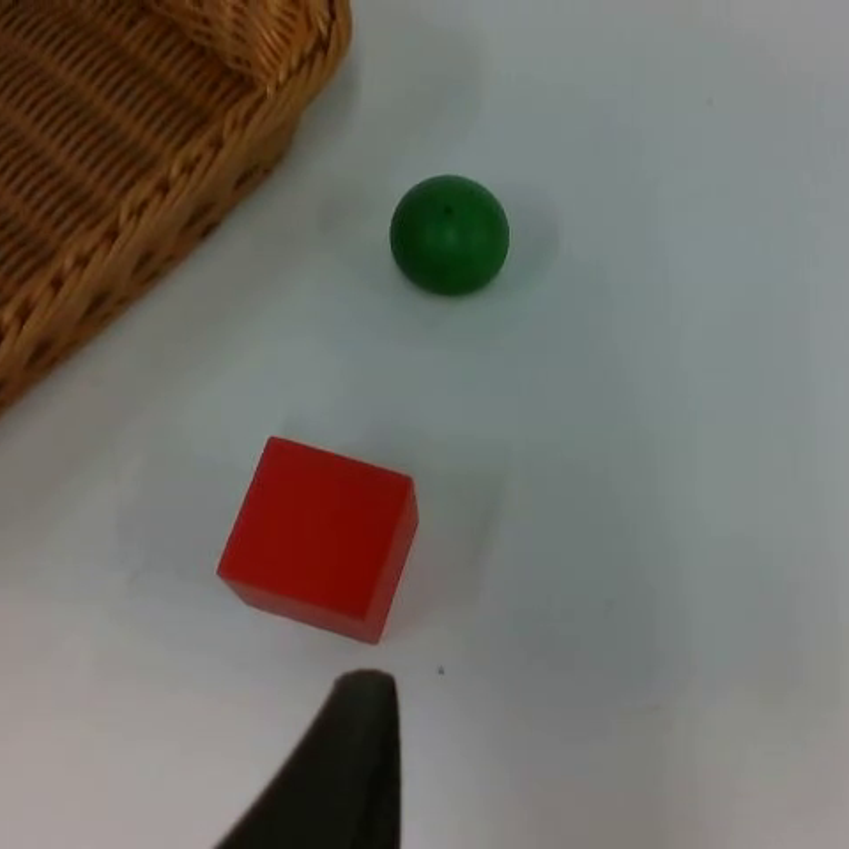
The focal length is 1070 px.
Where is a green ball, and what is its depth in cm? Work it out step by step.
Position in the image: (450, 234)
Endpoints: (450, 175), (450, 296)
Span in pixels = 296 - 175 = 121 px
Physical span ~ 4.3 cm
Distance from the camera = focal length * physical span / span in pixels = 1070 * 4.3 / 121 = 38.0 cm
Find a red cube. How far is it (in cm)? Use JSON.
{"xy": [319, 538], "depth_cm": 33.7}
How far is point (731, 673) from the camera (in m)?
0.37
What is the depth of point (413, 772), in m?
0.36
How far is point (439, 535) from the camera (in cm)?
38.8
